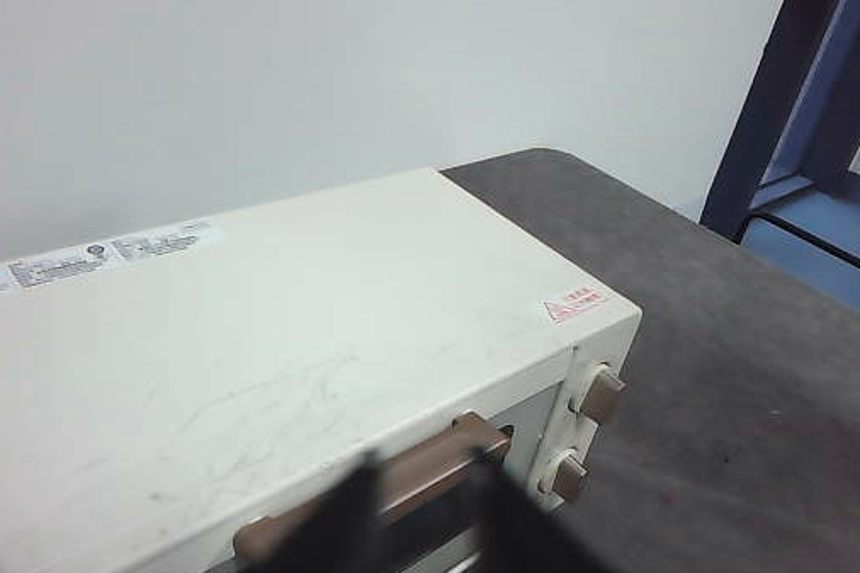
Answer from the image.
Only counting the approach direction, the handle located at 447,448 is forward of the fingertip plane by 8 inches.
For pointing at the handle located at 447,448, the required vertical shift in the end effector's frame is down.
